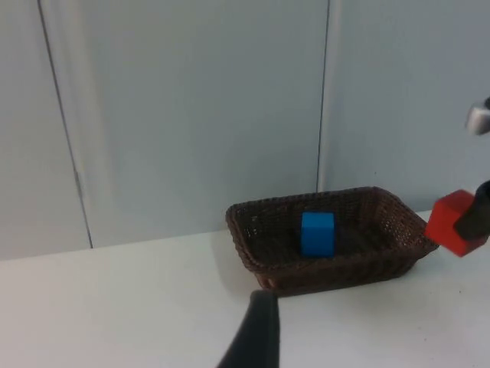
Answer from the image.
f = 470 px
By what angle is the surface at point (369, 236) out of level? approx. 2°
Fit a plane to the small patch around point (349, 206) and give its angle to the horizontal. approx. 76°
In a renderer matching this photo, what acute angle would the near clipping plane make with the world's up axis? approx. 27°
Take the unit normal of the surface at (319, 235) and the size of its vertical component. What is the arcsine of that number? approx. 3°
